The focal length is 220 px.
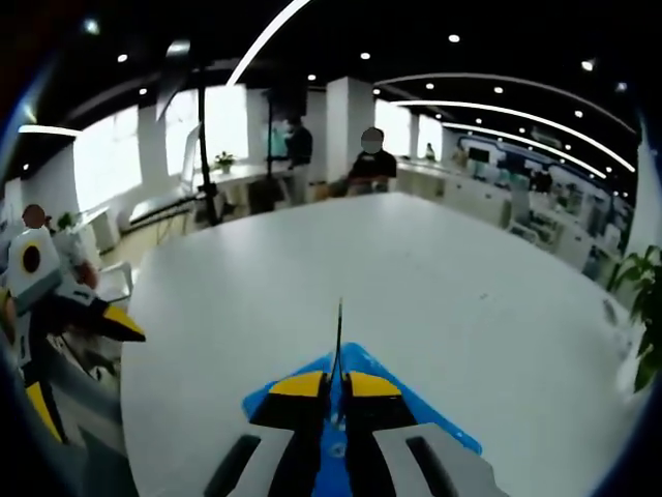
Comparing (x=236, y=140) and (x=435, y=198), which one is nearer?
(x=435, y=198)

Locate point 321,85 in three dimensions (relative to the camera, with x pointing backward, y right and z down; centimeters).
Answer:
(-335.8, -24.6, -369.2)

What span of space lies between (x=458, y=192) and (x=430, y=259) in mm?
2292

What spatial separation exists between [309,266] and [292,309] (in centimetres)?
12.6

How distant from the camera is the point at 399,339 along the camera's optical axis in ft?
0.894

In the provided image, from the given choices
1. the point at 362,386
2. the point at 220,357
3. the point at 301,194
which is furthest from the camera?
the point at 301,194

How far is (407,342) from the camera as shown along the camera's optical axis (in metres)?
0.267

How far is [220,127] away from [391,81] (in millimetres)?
3258

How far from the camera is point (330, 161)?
3832 mm

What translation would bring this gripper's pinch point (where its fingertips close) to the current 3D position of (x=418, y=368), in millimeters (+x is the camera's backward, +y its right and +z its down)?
(-105, 99, 62)

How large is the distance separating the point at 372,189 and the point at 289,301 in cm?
202.7

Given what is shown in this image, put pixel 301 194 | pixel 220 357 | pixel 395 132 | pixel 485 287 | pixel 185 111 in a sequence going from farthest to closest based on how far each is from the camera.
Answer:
pixel 395 132, pixel 185 111, pixel 301 194, pixel 485 287, pixel 220 357

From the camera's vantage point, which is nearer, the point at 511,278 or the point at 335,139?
the point at 511,278

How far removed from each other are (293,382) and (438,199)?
3.319 m

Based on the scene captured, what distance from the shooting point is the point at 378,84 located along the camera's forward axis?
3075 mm

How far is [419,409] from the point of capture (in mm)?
140

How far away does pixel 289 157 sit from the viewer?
1.710 metres

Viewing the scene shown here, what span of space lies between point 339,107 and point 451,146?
4.169 meters

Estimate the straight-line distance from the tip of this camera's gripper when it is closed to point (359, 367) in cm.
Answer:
7.2

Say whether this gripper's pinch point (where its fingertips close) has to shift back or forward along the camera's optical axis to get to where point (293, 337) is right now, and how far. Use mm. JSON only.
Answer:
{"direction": "forward", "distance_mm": 150}

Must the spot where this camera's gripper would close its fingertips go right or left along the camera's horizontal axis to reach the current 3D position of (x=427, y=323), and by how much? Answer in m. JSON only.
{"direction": "right", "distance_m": 0.136}

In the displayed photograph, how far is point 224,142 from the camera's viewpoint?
3.143 meters

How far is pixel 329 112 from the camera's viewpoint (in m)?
3.351

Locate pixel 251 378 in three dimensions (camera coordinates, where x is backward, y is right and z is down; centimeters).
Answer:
(-21.6, -9.3, 12.9)

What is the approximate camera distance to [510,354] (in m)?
0.223

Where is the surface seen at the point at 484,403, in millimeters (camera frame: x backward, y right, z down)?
(-171, 176, 160)

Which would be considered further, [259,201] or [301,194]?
[259,201]
